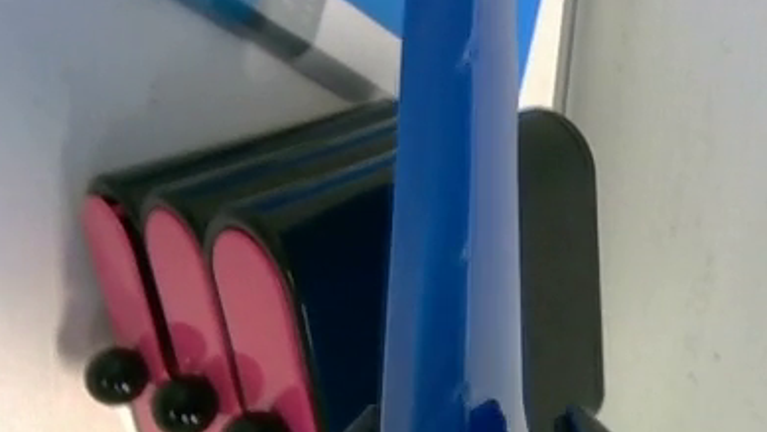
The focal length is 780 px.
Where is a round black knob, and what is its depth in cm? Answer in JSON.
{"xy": [119, 377], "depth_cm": 38.1}
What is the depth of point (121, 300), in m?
0.385
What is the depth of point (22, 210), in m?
0.371
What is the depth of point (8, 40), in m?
0.352
